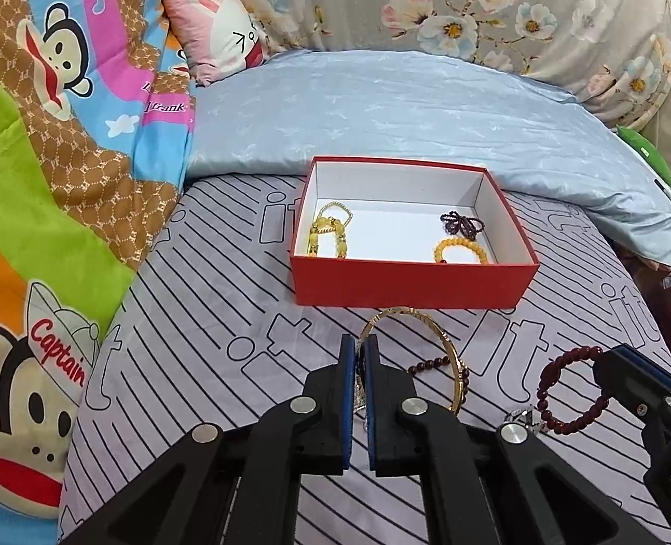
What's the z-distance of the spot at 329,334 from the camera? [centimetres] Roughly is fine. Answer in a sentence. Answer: From where the picture was taken, the spot at 329,334 is about 28 cm away.
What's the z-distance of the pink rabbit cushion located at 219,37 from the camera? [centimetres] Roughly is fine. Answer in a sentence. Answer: From where the picture was taken, the pink rabbit cushion located at 219,37 is about 69 cm away.
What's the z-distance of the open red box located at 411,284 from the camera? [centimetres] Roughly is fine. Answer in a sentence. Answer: From where the picture was taken, the open red box located at 411,284 is about 27 cm away.
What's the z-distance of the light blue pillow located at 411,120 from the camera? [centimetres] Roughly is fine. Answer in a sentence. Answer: From where the picture was taken, the light blue pillow located at 411,120 is about 54 cm away.
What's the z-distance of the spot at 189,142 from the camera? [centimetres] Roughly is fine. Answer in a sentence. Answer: From where the picture was taken, the spot at 189,142 is about 47 cm away.
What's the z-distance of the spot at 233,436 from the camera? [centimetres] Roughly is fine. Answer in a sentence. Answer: From where the picture was taken, the spot at 233,436 is about 7 cm away.
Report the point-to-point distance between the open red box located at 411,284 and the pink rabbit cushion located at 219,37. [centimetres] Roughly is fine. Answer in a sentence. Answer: The Euclidean distance from the open red box located at 411,284 to the pink rabbit cushion located at 219,37 measures 89 cm.
